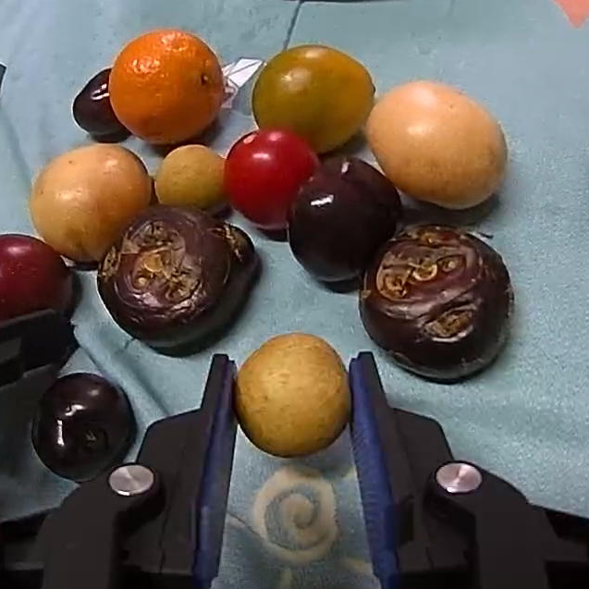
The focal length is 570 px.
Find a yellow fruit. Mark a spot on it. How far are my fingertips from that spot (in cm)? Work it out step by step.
Where the fingertips would meet: at (301, 384), depth ≈ 12.9 cm
Yellow fruit: at (291, 398), depth ≈ 10.7 cm
Forward = object depth - fingertip depth = 10.7 - 12.9 = -2.2 cm
Right of the fingertips ≈ -0.2 cm
Down from the fingertips ≈ -0.4 cm
Distance = √(forward² + right² + down²) = √((-2.2)² + (-0.2)² + (-0.4)²) = 2.2 cm
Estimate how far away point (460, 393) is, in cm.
13.9
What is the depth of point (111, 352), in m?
0.171
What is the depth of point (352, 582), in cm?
11.6
